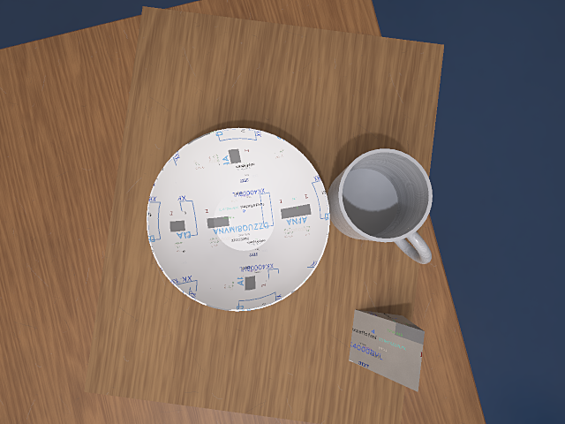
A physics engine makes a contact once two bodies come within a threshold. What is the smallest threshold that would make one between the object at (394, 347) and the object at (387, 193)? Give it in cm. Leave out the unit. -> 6
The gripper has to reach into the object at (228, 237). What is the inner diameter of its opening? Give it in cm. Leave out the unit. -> 16
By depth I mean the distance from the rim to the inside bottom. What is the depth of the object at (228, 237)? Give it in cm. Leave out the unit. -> 5
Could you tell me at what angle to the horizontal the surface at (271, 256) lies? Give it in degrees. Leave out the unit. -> 44
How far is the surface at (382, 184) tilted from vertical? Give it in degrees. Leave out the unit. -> 90
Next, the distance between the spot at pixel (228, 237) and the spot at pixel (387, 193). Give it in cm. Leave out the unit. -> 17
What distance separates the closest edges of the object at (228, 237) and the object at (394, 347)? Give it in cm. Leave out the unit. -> 9
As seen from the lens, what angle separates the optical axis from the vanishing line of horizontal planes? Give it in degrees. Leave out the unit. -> 87
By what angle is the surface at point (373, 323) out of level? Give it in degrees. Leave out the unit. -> 52
